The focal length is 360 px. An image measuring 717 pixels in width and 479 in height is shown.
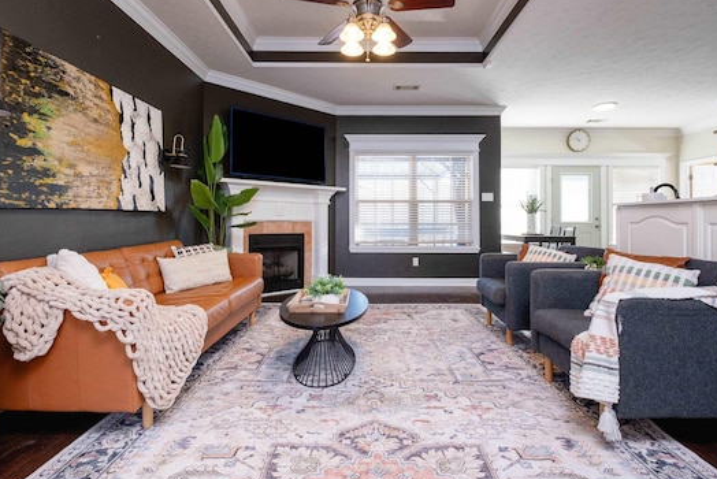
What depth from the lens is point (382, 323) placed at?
339 cm

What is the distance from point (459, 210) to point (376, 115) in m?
1.87

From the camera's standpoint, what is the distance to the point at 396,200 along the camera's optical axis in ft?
17.7

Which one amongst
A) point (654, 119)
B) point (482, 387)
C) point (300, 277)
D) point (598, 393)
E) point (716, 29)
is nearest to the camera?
point (598, 393)

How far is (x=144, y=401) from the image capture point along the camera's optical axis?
171 cm

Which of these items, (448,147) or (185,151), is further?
(448,147)

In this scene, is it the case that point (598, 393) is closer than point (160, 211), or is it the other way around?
point (598, 393)

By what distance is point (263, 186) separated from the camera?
4.42m

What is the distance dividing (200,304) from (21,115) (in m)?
1.42

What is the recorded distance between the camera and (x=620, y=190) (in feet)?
21.5

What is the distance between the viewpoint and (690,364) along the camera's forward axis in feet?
5.02

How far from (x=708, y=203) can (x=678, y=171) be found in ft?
19.1

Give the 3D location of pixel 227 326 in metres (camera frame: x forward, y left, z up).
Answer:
(2.68, 0.96, -0.64)

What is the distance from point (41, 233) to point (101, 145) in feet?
2.43

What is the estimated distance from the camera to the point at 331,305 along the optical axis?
2.37 meters

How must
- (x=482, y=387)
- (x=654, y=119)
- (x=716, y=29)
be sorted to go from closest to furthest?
(x=482, y=387) < (x=716, y=29) < (x=654, y=119)

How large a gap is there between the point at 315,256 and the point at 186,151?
2.08 meters

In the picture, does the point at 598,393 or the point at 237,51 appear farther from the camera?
the point at 237,51

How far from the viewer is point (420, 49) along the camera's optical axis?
3.80 m

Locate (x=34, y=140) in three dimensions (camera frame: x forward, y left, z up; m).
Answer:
(2.02, 1.82, 0.56)

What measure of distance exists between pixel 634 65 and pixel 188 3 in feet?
14.5

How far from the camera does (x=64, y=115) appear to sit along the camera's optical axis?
2210mm

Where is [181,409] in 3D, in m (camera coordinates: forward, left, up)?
(1.91, 0.93, -0.89)
